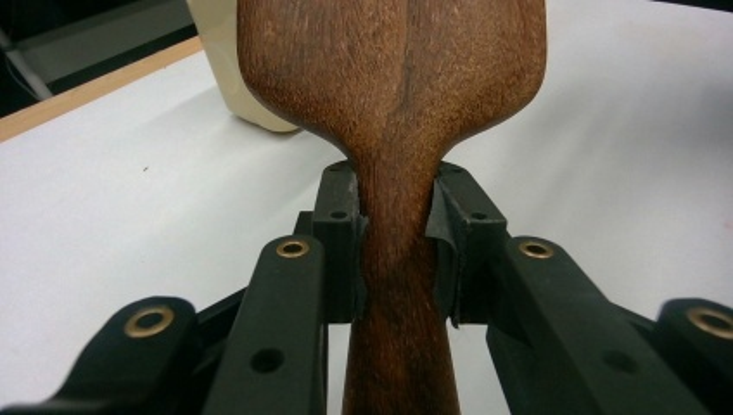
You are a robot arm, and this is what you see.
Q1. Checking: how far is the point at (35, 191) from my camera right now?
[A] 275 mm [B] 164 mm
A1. A

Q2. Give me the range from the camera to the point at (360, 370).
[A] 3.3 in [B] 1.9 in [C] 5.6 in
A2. A

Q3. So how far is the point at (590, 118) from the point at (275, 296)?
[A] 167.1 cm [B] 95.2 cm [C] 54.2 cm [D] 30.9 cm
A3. D

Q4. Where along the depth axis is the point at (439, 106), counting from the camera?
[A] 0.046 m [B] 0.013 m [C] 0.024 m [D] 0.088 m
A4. D

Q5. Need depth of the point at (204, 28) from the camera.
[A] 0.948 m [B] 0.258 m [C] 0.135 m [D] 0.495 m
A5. B

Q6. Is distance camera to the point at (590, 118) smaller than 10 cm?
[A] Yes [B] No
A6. B

